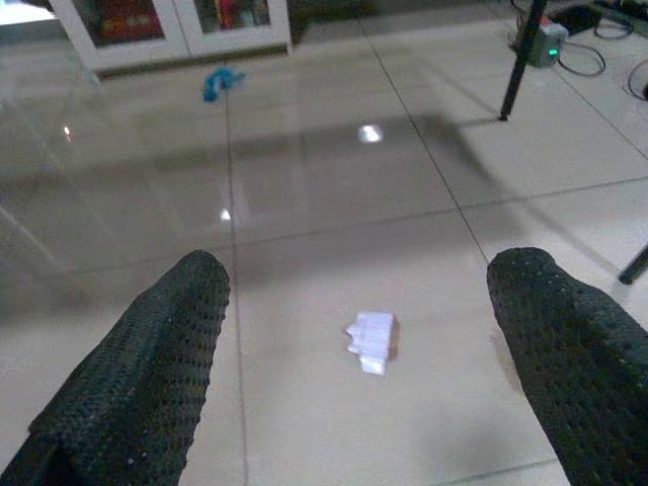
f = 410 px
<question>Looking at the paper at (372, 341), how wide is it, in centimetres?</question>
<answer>7.5 centimetres</answer>
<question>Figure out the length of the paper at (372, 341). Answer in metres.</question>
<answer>0.114 metres</answer>
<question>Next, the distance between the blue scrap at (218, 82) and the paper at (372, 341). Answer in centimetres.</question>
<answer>99.8 centimetres</answer>
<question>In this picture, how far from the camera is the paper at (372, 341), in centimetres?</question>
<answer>76.1 centimetres</answer>
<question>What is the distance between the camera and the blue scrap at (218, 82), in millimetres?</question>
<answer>1320 millimetres</answer>
